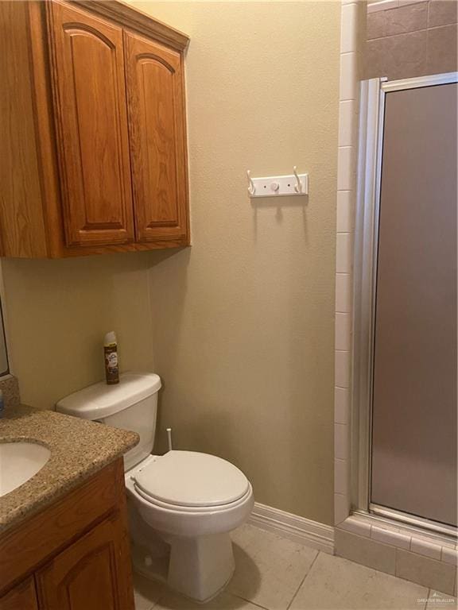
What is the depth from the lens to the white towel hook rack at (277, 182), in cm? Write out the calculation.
Edges: (248, 184), (308, 181)
Real size across the line of sight ≈ 23.1 cm
Size in the image = √((308 - 248)² + (184 - 181)²) = 60 px
Focal length ≈ 450 px
Depth = focal length · real size / size in the image = 450 · 23.1 / 60 = 173.2 cm
